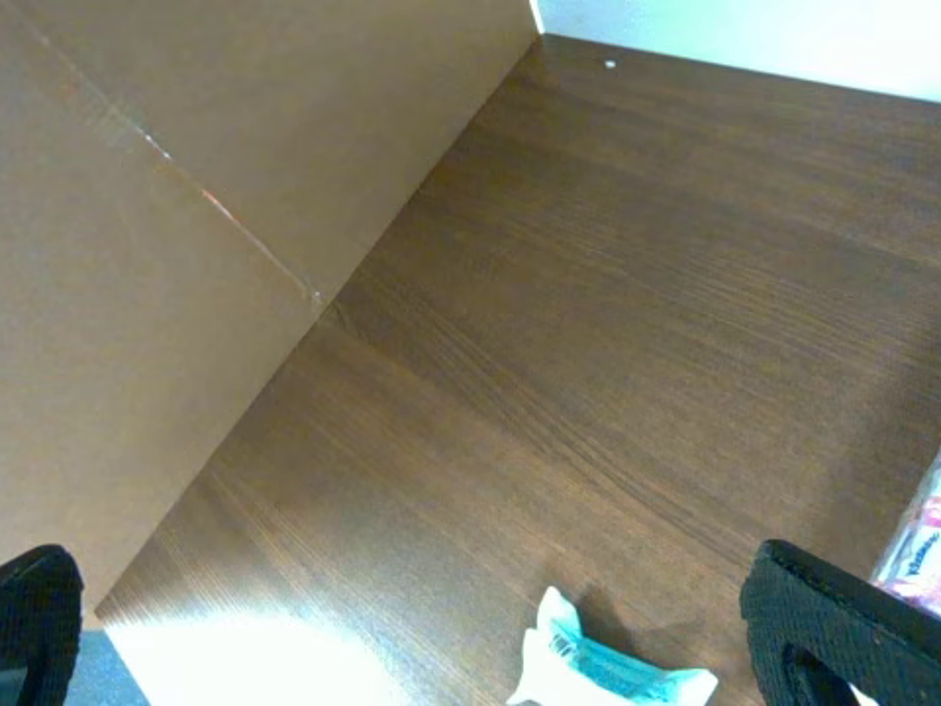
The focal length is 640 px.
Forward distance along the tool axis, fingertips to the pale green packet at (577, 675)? About 20 cm.
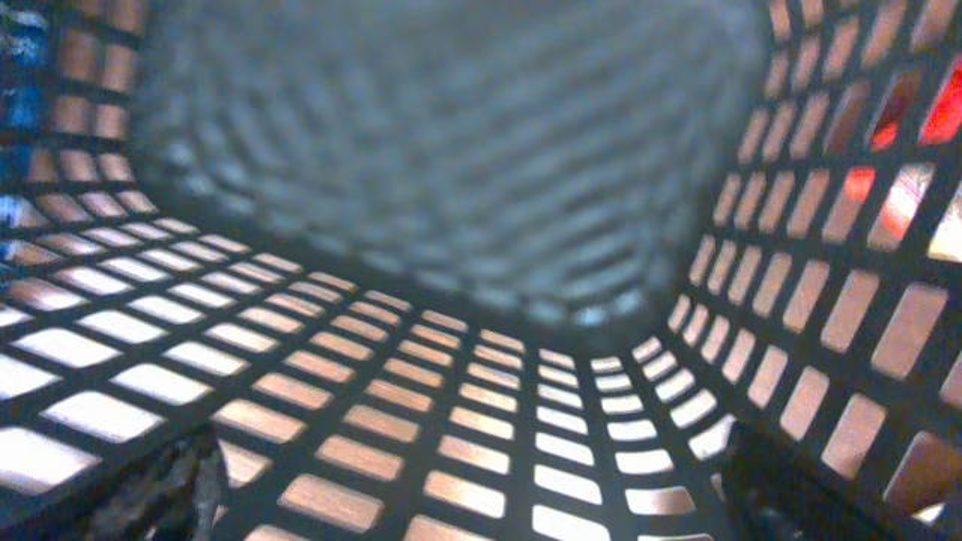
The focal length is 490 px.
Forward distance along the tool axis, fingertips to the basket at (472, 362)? About 14 cm.
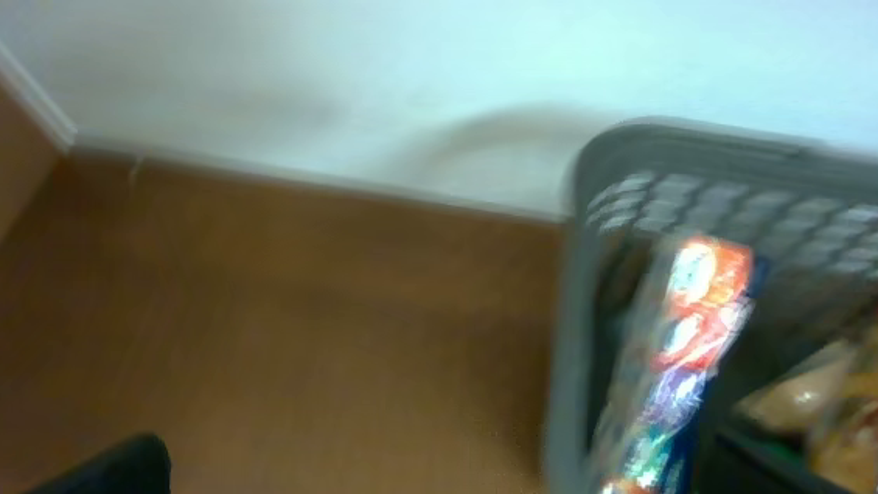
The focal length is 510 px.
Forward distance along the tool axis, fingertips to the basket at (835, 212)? About 31 cm.
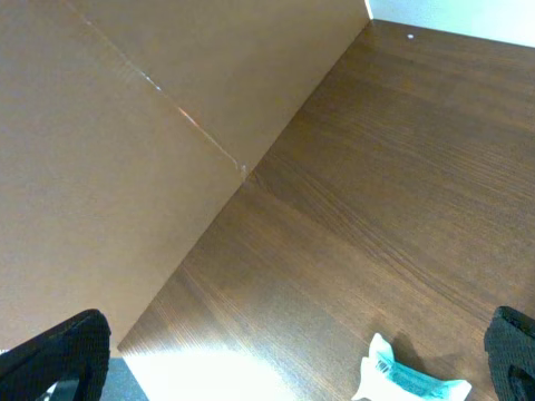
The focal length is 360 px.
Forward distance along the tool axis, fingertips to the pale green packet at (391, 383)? About 20 cm.
